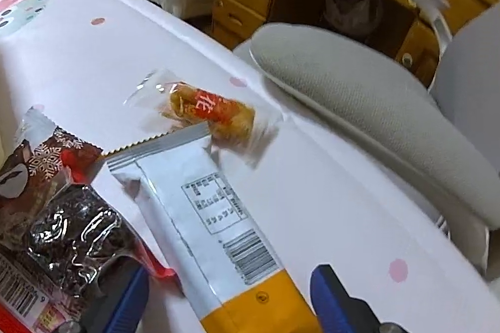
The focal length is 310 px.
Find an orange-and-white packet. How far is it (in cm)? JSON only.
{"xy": [254, 315], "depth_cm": 11.3}
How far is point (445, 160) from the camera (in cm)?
16.6
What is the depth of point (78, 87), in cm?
18.2
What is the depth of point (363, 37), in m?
1.101
